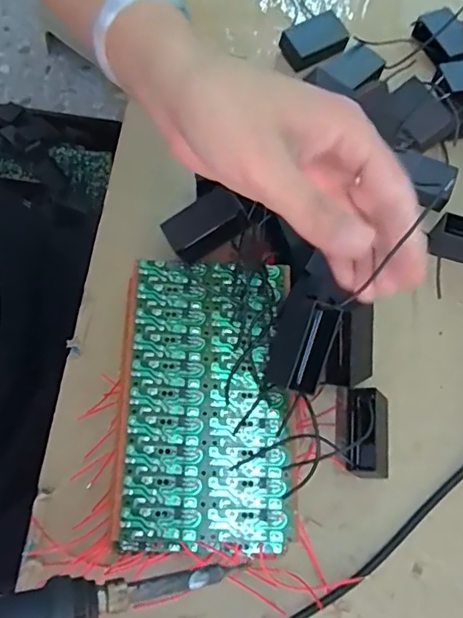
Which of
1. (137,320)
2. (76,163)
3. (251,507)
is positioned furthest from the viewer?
(76,163)

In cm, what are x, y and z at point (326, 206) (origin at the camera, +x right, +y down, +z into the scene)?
(4.0, -4.3, 23.0)

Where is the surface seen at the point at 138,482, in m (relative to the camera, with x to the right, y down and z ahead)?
(-0.049, 0.092, 0.280)

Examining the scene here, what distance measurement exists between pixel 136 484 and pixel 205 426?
4.8cm

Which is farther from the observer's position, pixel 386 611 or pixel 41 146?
pixel 41 146

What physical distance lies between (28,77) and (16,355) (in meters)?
1.04

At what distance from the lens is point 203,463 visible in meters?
0.29

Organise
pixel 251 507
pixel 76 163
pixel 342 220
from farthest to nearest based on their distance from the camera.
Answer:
1. pixel 76 163
2. pixel 251 507
3. pixel 342 220

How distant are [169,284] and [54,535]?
156 mm

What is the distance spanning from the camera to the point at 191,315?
0.32 meters

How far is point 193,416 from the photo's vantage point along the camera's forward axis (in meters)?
0.30

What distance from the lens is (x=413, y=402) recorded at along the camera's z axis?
0.34 meters

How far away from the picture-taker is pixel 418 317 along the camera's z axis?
14.16 inches

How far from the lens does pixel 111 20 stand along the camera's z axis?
27.9 cm

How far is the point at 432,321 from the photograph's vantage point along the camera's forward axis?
1.185ft

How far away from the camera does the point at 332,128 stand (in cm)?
24.4

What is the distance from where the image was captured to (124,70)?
28.4 centimetres

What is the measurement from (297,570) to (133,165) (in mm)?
297

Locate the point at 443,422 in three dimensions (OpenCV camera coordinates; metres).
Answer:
(0.132, 0.071, 0.337)

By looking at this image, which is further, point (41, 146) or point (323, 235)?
point (41, 146)

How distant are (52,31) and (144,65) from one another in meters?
1.26

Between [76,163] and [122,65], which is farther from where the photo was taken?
[76,163]

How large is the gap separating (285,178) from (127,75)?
115 mm
